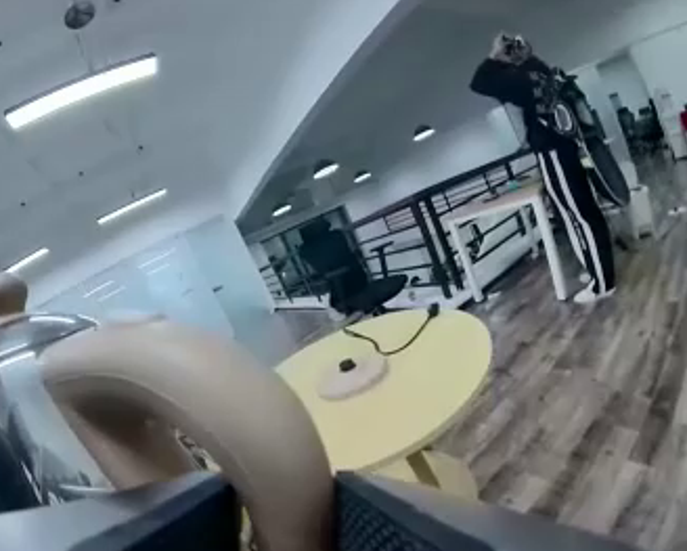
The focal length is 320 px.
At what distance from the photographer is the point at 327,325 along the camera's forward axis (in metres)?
3.811

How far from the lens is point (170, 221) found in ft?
17.245

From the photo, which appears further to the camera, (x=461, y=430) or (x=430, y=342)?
(x=461, y=430)

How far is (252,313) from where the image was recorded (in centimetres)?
579.9

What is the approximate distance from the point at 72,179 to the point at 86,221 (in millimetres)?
915

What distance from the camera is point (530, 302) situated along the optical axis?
2.166 meters

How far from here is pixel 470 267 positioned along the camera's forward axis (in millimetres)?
2515

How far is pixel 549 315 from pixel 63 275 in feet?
21.452

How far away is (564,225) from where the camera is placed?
1827 mm

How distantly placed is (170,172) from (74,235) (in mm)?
2100

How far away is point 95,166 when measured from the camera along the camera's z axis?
12.963ft

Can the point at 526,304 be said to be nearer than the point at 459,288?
Yes

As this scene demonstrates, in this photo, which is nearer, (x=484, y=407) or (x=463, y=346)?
(x=463, y=346)

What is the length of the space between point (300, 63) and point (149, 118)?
2.535 metres

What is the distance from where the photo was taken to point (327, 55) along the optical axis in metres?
2.370

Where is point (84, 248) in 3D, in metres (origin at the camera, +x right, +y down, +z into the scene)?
(-4.461, -0.602, 4.426)

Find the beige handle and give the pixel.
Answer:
[256,472]

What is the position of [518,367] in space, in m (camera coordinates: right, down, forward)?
(0.926, 0.457, 1.539)
